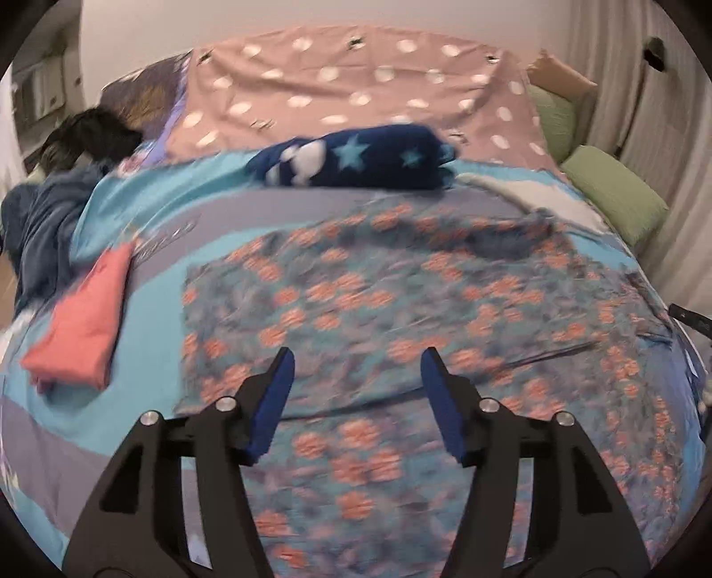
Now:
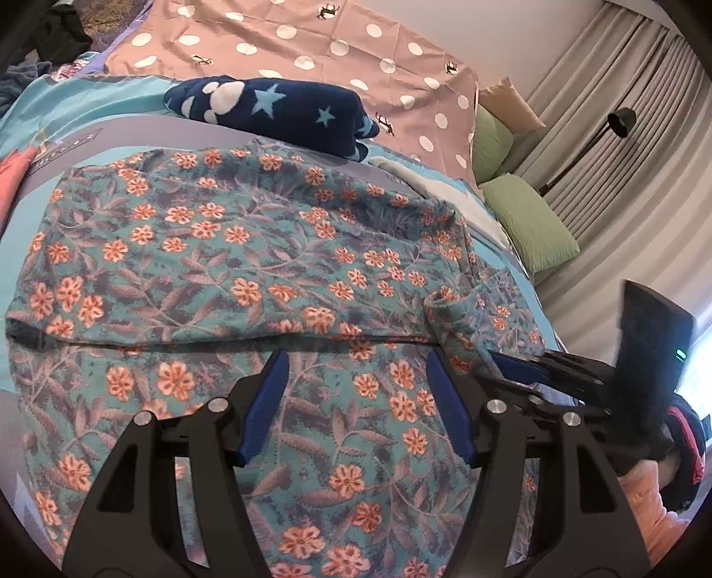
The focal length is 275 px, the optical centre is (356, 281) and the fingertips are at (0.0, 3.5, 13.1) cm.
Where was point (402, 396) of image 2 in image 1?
[540, 408]
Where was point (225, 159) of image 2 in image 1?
[343, 229]
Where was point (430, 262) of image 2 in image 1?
[543, 276]
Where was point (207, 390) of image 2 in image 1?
[390, 436]
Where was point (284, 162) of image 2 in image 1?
[397, 220]
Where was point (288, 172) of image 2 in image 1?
[403, 228]
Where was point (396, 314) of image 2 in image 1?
[526, 336]
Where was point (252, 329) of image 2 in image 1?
[418, 381]
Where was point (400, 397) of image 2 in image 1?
[538, 410]
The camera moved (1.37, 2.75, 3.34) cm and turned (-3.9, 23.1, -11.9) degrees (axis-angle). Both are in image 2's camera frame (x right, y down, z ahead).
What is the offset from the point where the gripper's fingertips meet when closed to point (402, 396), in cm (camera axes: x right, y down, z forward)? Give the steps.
In image 1: (540, 408)
Lens distortion: too large to triangulate
Depth by eye ≈ 16.4 cm
Right of the camera ≈ 3.0 cm
Down from the camera ≈ 7.4 cm
Offset = (right, down, depth) − fingertips = (3.0, 7.4, 16.4) − (0.0, 3.5, 13.1) = (3.0, 3.9, 3.3) cm
Between the fingers? no
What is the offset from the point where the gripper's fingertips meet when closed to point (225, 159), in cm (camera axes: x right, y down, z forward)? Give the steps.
In image 1: (343, 229)
Lens distortion: too large to triangulate
Depth by eye ≈ 20.8 cm
Right of the camera ≈ -11.7 cm
Down from the camera ≈ -11.0 cm
Offset = (right, down, depth) − fingertips = (-11.7, -11.0, 20.8) − (0.0, 3.5, 13.1) = (-11.7, -14.5, 7.7) cm
Between the fingers? no
